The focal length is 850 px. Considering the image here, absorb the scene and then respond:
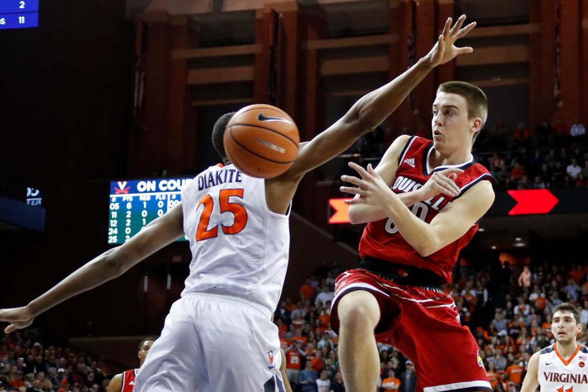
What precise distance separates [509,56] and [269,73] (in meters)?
7.69

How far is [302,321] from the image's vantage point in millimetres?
21125

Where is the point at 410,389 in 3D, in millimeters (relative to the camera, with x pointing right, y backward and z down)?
(2187, -16000, 3623)

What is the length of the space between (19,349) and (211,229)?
19270mm

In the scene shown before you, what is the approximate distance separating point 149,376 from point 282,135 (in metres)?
1.33

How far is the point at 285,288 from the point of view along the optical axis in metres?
26.9

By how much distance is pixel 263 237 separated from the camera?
169 inches

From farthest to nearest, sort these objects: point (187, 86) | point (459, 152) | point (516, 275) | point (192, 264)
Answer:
1. point (187, 86)
2. point (516, 275)
3. point (459, 152)
4. point (192, 264)

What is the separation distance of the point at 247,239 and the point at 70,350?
23.4m

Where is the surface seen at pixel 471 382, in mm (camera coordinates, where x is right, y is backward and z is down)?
(1104, -5312, 1161)

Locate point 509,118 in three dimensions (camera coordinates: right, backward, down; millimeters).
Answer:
(7284, -28875, -2621)

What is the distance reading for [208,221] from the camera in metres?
4.36

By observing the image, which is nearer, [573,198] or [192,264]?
[192,264]

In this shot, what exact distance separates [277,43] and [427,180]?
23307 millimetres

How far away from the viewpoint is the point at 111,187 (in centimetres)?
2523

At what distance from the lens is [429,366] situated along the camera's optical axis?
5359 millimetres

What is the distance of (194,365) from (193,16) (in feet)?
86.9

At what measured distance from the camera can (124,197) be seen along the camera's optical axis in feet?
82.0

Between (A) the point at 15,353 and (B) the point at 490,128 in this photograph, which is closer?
(A) the point at 15,353

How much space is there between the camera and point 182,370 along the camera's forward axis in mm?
4090

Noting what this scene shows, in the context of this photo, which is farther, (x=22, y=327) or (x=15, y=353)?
(x=15, y=353)

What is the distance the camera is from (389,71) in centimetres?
2766

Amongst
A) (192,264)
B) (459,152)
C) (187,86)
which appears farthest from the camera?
(187,86)
